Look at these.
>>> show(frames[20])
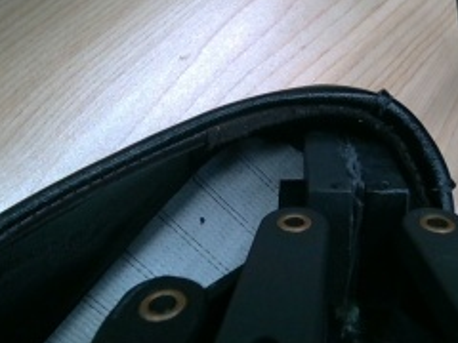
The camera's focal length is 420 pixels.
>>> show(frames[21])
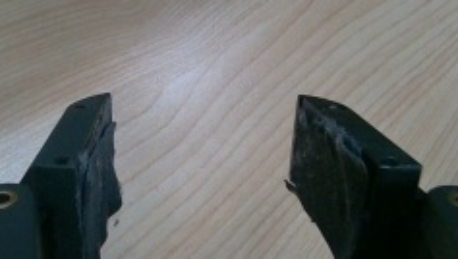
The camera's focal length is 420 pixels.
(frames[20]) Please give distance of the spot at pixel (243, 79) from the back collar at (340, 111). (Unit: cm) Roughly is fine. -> About 7 cm.
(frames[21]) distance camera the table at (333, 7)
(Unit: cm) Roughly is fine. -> About 25 cm.
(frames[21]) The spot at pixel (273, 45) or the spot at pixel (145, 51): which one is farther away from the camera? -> The spot at pixel (273, 45).
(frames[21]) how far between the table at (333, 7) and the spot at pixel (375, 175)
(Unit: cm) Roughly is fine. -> About 19 cm.
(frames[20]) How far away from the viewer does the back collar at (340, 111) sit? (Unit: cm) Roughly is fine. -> About 12 cm.
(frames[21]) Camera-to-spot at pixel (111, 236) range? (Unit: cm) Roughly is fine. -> About 14 cm.
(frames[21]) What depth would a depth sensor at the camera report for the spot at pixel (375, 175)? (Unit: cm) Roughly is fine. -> About 8 cm.
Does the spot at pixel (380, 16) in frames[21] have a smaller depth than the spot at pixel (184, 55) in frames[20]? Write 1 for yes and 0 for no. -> 0
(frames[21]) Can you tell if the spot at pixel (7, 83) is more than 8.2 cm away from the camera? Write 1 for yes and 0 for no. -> 1
